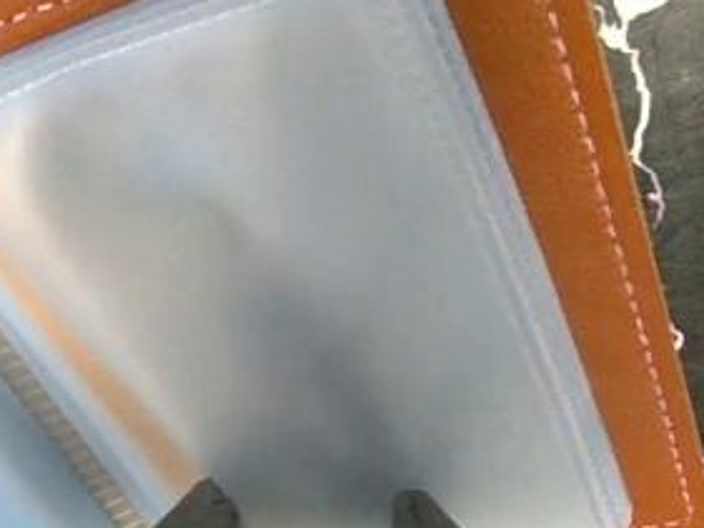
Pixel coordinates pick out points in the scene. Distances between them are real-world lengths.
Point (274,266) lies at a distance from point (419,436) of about 3.1 centimeters.
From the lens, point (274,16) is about 10.9 centimeters away.
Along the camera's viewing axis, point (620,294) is 13.0 centimeters out.
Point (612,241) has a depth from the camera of 12.6 centimeters.
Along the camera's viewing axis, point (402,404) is 13.4 centimeters out.
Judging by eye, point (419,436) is 13.7 centimeters from the camera.
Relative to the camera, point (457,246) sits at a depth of 12.2 centimeters.
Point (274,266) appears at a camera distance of 12.4 centimeters.
